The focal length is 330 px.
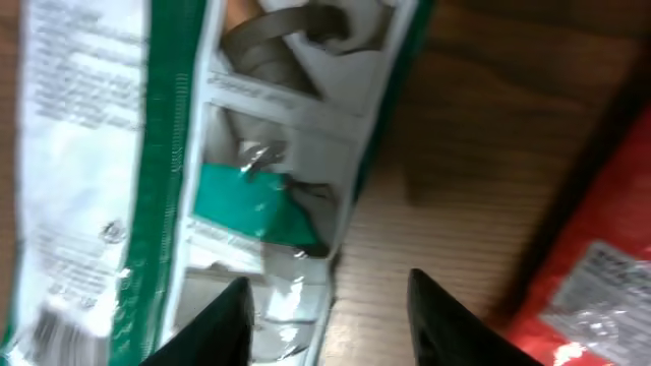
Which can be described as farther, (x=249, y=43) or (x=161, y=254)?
(x=161, y=254)

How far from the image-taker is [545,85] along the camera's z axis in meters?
0.109

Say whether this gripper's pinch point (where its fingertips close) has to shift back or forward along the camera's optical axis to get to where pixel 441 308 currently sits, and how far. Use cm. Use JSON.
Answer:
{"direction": "back", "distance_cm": 2.4}

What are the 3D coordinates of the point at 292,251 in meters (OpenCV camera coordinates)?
(-0.010, 0.023, 0.108)

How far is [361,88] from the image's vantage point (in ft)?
0.327

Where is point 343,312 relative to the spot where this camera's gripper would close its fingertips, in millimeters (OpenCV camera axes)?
(9, 18, 38)

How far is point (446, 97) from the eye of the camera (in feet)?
0.370

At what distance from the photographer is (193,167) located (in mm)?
106

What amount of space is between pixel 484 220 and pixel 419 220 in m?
0.023

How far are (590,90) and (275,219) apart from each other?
0.112m

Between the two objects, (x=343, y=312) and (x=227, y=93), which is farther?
(x=343, y=312)

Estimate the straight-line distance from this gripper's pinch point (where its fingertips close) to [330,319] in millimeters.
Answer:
45

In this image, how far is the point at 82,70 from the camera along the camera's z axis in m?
0.108

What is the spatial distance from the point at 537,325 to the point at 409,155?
71mm

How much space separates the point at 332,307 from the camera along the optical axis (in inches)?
5.24

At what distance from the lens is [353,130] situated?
102mm

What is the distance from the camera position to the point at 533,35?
0.106 meters

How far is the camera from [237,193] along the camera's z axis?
104 millimetres

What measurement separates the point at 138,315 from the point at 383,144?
110 millimetres

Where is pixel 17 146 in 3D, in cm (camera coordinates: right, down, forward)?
(-12.2, -1.4, 13.1)

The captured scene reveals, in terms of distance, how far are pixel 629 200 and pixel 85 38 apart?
0.171 meters

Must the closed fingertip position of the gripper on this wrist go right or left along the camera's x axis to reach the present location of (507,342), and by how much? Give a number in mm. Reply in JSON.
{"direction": "right", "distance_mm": 33}

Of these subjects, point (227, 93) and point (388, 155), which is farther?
point (388, 155)

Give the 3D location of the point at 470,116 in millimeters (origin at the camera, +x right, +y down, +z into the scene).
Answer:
(51, -22, 113)
